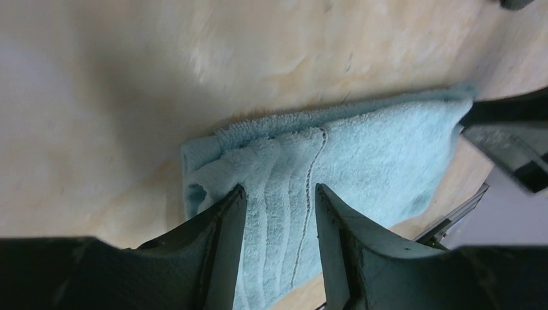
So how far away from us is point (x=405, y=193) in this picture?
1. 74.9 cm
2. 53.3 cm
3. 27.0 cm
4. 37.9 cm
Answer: 3. 27.0 cm
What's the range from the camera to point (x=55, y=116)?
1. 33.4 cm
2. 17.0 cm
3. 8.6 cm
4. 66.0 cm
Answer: 3. 8.6 cm
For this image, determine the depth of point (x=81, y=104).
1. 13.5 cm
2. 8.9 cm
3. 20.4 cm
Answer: 2. 8.9 cm
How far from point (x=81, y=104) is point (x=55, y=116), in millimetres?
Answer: 8 mm
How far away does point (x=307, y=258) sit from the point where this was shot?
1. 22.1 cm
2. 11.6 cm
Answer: 1. 22.1 cm
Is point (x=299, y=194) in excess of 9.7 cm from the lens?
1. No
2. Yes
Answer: 2. Yes
